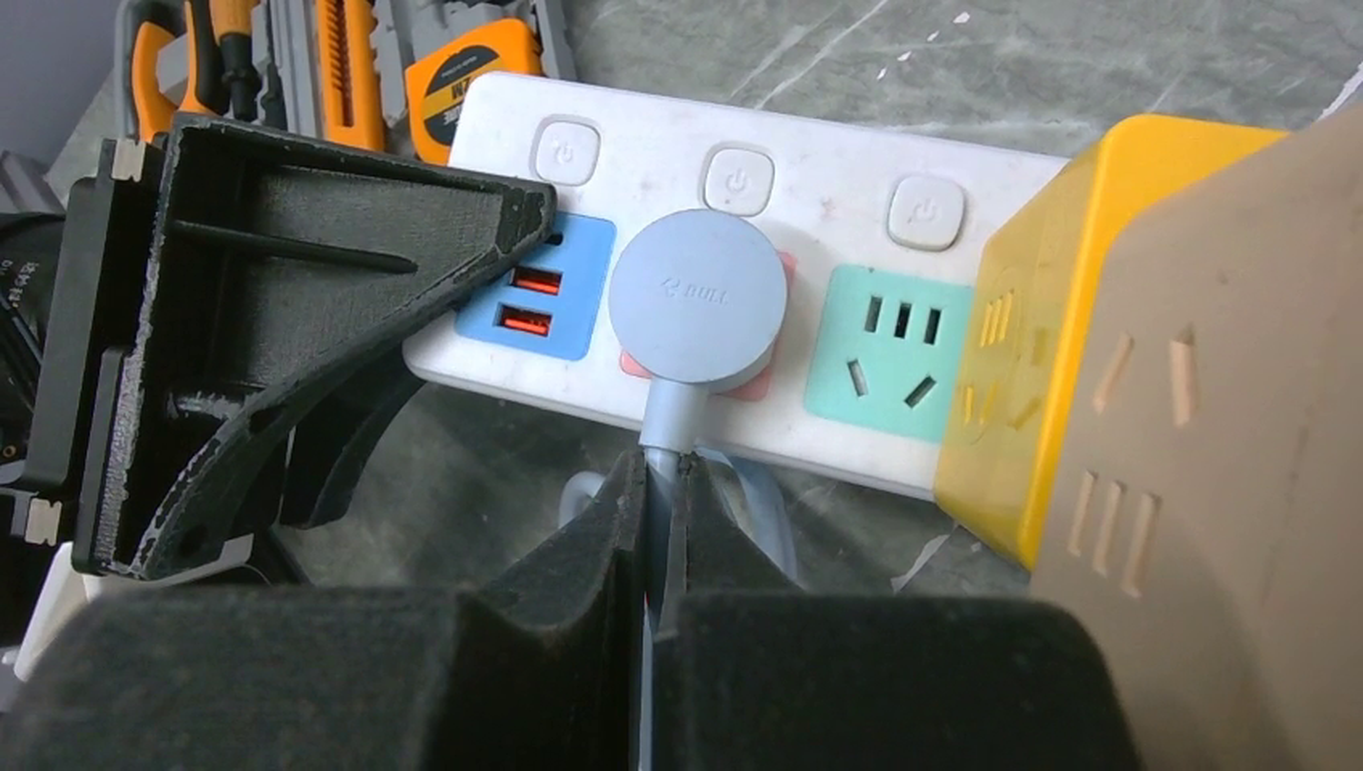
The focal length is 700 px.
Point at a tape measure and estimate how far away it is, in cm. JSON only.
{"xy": [499, 47], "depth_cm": 26.0}
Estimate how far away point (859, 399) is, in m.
0.15
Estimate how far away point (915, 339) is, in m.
0.15
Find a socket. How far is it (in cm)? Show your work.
Pixel: (892, 328)
Edge pixels: (871, 427), (904, 275)
Span in the image = √((904 − 871)² + (427 − 275)²) = 156 px
Physical span ≈ 3.3 cm
Depth = focal length × physical span ÷ span in the image = 700 × 3.3 ÷ 156 = 14.8 cm
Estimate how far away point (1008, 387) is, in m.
0.10
